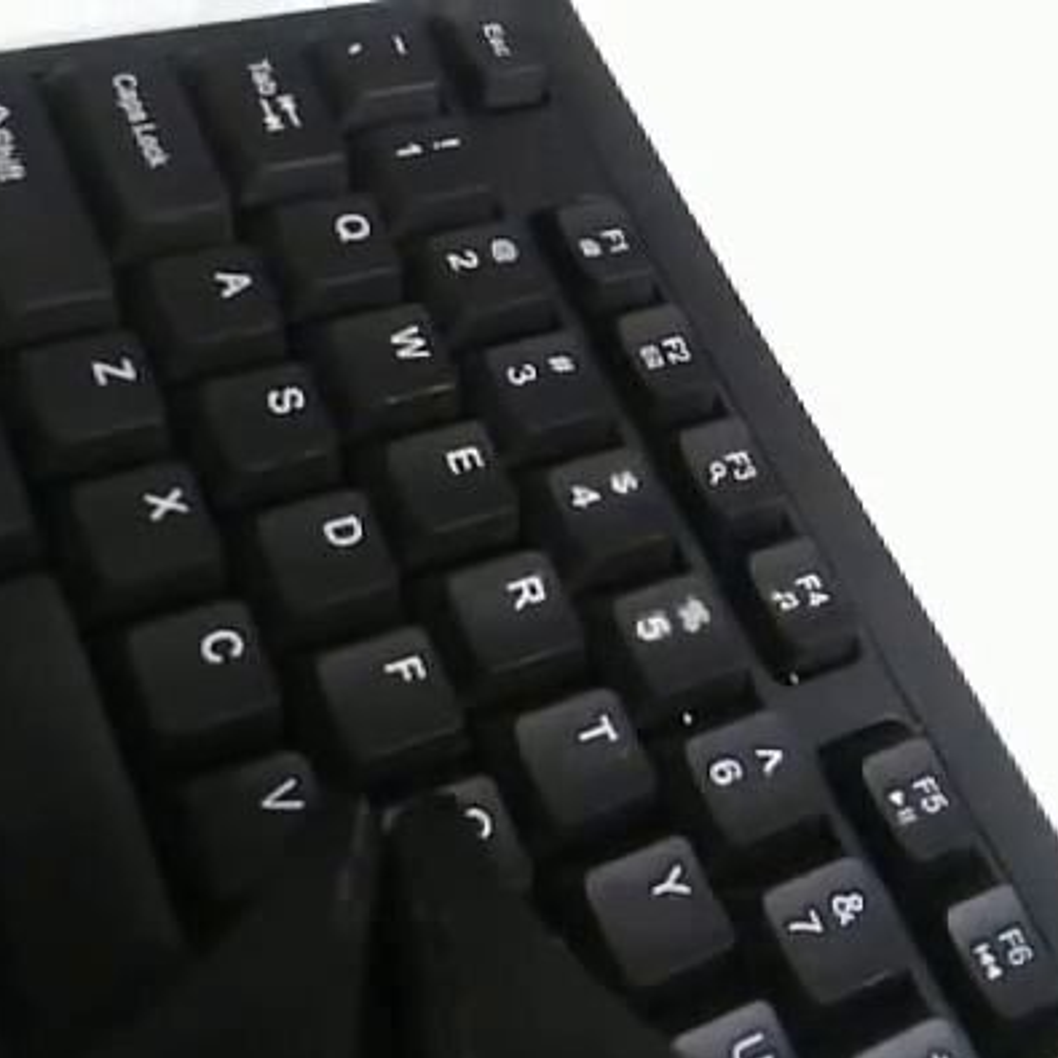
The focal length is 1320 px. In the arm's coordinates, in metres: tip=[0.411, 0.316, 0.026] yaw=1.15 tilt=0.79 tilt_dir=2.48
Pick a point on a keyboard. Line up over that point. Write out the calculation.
Keyboard: at (194, 429)
Spot straight below the gripper: (335, 984)
Error right in the image: about -0.019 m
Error up in the image: about 0.065 m
Image right, in the arm's axes = (cos(yaw), sin(yaw)) = (cos(1.15), sin(1.15)) = (0.408, 0.913)
Image up, in the arm's axes = (-sin(yaw), cos(yaw)) = (-0.913, 0.408)
Move = error right * image right + error up * image up = -0.019 * (0.408, 0.913) + 0.065 * (-0.913, 0.408) = (-0.067, 0.009) m
Target = tip + move = (0.411, 0.316) + (-0.067, 0.009) = (0.344, 0.325) m
Distance to move = sqrt((-0.067)^2 + 0.009^2) = 0.068 m
Lined up to begin with (within 0.02 m)? 0.068 >= 0.02, so no
